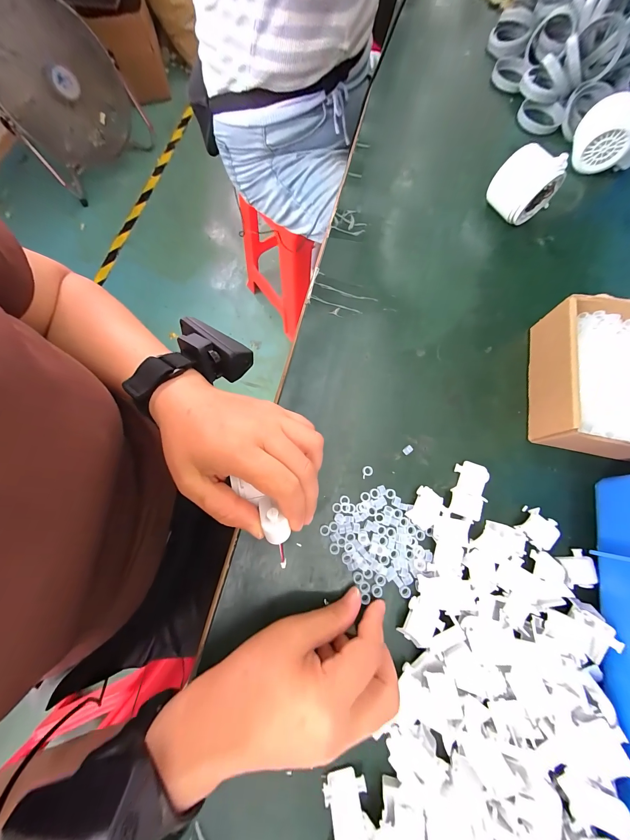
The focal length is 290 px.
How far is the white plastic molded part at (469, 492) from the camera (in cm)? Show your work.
Edges: (474, 463), (463, 518)
Physical span ≈ 5.1 cm
Span in the image = √((474 - 463)² + (518 - 463)²) = 56 px
Distance = focal length × physical span / span in the image = 290 × 5.1 / 56 = 26.4 cm
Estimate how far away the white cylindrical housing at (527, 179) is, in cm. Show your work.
Edges: (563, 152), (516, 226)
Physical span ≈ 10.0 cm
Span in the image = √((563 - 516)² + (226 - 152)²) = 88 px
Distance = focal length × physical span / span in the image = 290 × 10.0 / 88 = 33.0 cm
